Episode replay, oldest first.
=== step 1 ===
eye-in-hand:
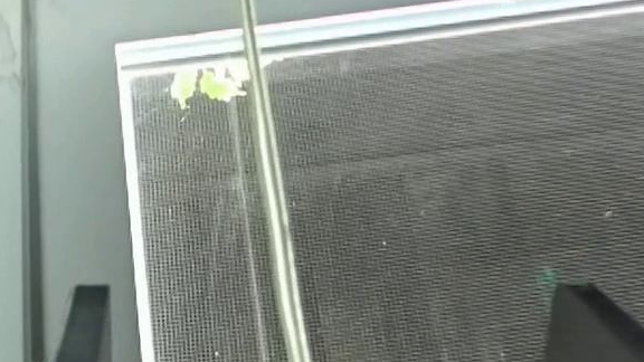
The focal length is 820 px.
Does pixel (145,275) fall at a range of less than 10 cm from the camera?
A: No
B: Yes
A: No
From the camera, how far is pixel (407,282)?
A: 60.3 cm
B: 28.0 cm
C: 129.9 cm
B: 28.0 cm
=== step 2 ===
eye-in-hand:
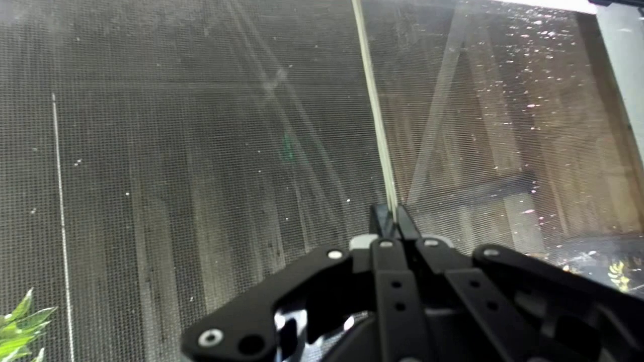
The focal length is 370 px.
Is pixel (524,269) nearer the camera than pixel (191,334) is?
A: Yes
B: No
B: No
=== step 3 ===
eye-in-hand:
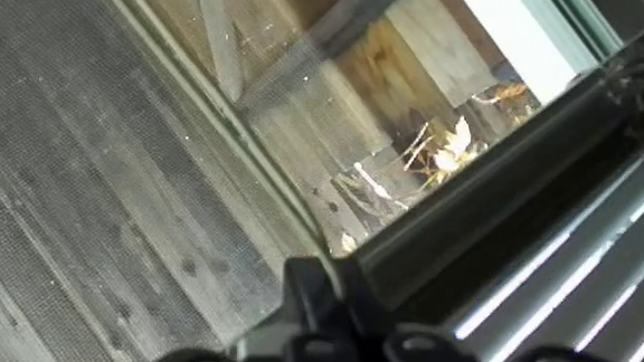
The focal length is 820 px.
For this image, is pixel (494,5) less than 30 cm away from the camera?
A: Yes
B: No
B: No
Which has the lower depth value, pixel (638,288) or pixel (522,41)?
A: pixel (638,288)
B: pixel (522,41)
A: pixel (638,288)
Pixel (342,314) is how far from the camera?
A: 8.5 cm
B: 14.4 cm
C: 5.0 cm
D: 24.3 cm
B: 14.4 cm
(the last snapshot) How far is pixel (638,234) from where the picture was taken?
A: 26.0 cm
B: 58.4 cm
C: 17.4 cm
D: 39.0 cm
D: 39.0 cm
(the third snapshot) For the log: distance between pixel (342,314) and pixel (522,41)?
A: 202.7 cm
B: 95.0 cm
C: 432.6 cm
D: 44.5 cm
D: 44.5 cm
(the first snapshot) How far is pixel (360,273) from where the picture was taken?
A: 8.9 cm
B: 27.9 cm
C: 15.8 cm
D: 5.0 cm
B: 27.9 cm
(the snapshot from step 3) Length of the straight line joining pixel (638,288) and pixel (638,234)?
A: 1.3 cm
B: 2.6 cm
B: 2.6 cm
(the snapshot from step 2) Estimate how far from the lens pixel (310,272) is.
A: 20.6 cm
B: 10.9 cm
B: 10.9 cm
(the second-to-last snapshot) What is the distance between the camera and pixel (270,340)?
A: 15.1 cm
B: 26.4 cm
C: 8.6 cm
C: 8.6 cm
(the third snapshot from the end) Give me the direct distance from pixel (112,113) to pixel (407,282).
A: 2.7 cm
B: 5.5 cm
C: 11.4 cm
C: 11.4 cm
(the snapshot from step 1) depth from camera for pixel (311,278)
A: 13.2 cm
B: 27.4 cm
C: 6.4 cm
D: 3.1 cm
B: 27.4 cm
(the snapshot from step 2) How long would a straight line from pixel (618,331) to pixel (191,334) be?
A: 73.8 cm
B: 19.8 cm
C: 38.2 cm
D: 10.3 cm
D: 10.3 cm
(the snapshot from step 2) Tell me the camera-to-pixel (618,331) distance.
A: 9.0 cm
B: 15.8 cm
A: 9.0 cm
